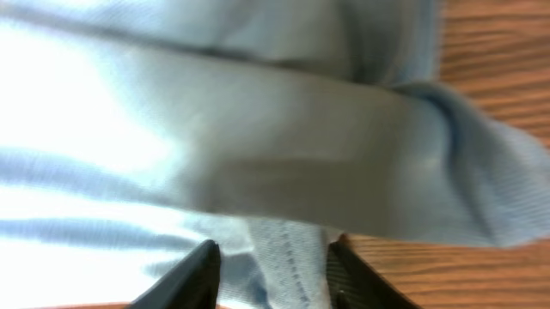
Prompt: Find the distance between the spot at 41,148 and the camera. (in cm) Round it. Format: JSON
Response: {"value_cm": 10}

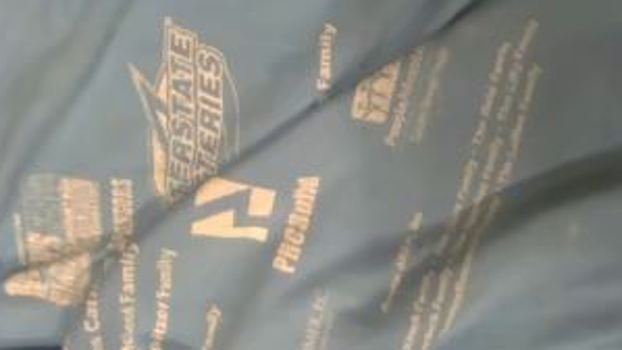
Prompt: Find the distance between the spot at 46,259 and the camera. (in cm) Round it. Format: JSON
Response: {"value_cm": 40}

